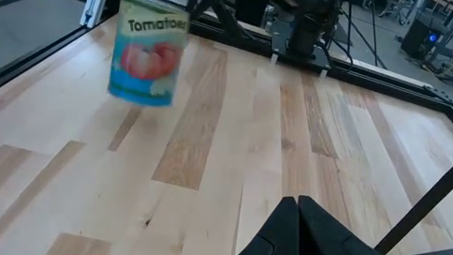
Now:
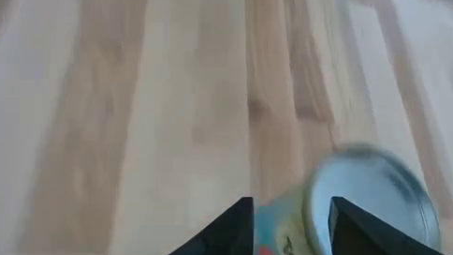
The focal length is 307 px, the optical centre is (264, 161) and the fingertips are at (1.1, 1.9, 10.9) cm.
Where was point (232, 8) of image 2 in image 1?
[273, 98]
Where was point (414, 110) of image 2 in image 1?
[398, 162]
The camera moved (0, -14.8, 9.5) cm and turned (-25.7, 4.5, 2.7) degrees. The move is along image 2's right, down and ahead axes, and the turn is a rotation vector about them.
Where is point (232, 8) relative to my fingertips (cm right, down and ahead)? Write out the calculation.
In image 1: (273, 98)
Lens distortion: small
With the camera's turn undone = (273, 98) rotated by (25.7, -4.5, -2.7) degrees = (240, -73)
Shift in y = -73 - 8 = -81 px
Pixels from centre = -73 - 161 = -234 px
Depth = (focal length * move down - pixels from centre * move ahead) / shift = (307 * (-14.8) - (-234) * 9.5) / (-81) = (-4543.6 - (-2223)) / (-81) = -2320.6 / (-81) = 28.6 cm
Right of the camera = (x - centre x) * depth / focal length = (232 - 264) * 28.6 / 307 = -3.0 cm
Down from the camera = (y - centre y) * depth / focal length = (8 - 161) * 28.6 / 307 = -14.3 cm
Offset = (right, down, depth) - fingertips = (-3.0, -14.3, 28.6) - (1.1, 1.9, 10.9) = (-4.1, -16.2, 17.7) cm
If I closed now, would that point be between the fingertips? no
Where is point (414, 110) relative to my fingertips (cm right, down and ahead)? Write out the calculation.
In image 1: (398, 162)
Lens distortion: small
With the camera's turn undone = (398, 162) rotated by (25.7, -4.5, -2.7) degrees = (379, 10)
Shift in y = 10 - 110 = -100 px
Pixels from centre = 10 - 161 = -151 px
Depth = (focal length * move down - pixels from centre * move ahead) / shift = (307 * (-14.8) - (-151) * 9.5) / (-100) = (-4543.6 - (-1434.5)) / (-100) = -3109.1 / (-100) = 31.1 cm
Right of the camera = (x - centre x) * depth / focal length = (414 - 264) * 31.1 / 307 = 15.2 cm
Down from the camera = (y - centre y) * depth / focal length = (110 - 161) * 31.1 / 307 = -5.2 cm
Offset = (right, down, depth) - fingertips = (15.2, -5.2, 31.1) - (1.1, 1.9, 10.9) = (14.1, -7.1, 20.2) cm
If I closed now, would that point be between the fingertips? no
